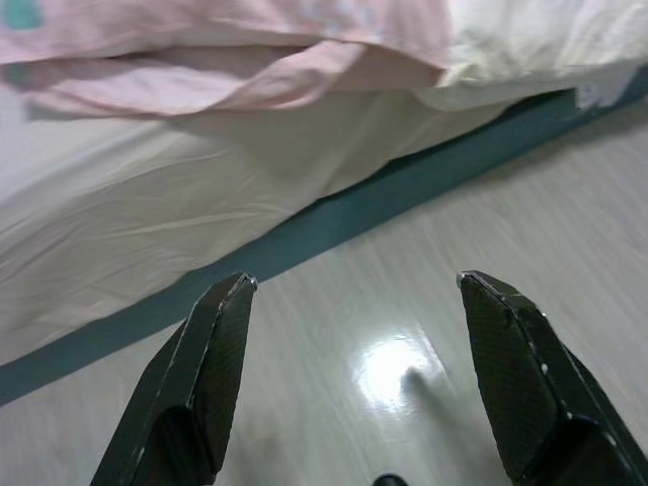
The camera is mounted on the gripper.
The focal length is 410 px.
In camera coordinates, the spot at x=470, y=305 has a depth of 108 mm.
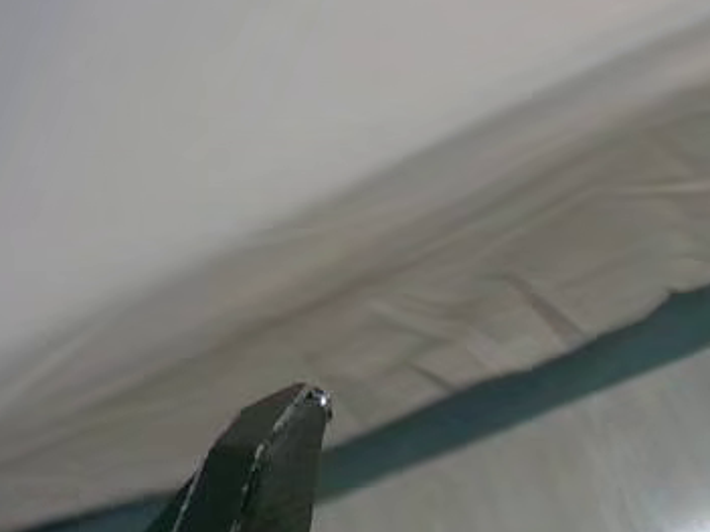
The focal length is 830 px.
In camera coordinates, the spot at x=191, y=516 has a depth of 80 mm.
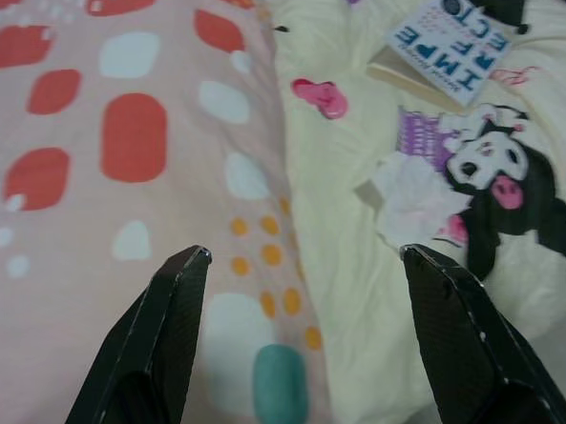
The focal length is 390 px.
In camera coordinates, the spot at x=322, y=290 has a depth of 332 mm.
